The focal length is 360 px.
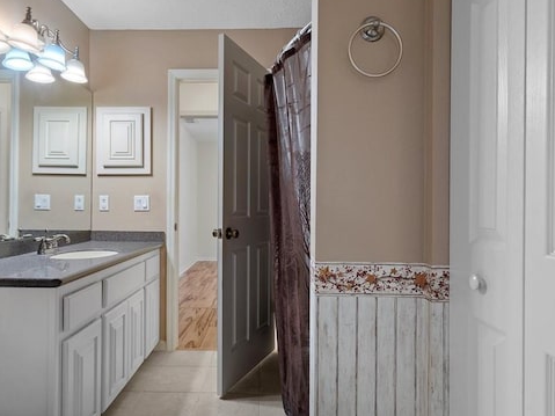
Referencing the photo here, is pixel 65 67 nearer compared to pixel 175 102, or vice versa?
pixel 65 67

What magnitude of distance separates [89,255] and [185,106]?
6.73ft

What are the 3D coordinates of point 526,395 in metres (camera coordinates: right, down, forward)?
(0.56, 0.42, 0.84)

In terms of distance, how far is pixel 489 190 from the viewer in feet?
3.19

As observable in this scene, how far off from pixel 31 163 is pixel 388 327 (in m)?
2.11

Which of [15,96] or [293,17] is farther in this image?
[293,17]

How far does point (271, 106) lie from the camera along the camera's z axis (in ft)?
6.89

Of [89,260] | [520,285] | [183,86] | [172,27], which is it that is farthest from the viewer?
[183,86]

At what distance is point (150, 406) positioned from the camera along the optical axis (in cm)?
191

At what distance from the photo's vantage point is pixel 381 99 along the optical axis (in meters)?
1.18

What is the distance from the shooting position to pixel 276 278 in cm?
202

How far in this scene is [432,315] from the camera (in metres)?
1.16

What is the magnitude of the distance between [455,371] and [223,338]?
124cm

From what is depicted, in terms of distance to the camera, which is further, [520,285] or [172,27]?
[172,27]

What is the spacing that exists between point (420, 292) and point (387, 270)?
0.41ft

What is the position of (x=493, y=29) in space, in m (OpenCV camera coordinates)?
(0.55, -0.46, 0.97)

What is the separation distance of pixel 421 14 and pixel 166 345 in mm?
2558

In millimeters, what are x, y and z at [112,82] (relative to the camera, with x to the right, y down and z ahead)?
(-1252, -950, 2660)

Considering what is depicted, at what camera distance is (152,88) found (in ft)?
8.73

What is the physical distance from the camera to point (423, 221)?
1193 mm

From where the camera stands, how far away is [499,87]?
0.94m

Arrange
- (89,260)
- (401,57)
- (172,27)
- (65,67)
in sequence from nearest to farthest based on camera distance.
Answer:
(401,57) → (89,260) → (65,67) → (172,27)

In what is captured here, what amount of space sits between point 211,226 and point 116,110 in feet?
14.7
